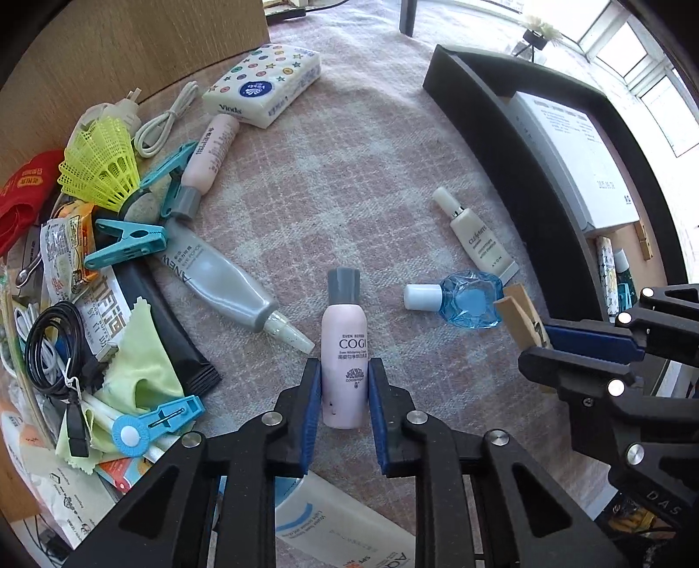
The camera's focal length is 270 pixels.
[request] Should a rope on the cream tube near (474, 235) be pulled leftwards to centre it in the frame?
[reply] yes
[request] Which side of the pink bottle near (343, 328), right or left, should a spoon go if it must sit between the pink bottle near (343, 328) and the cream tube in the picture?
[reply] right
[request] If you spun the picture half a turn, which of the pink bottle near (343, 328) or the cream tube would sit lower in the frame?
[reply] the cream tube
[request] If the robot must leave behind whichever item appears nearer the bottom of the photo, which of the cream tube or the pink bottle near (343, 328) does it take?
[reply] the cream tube
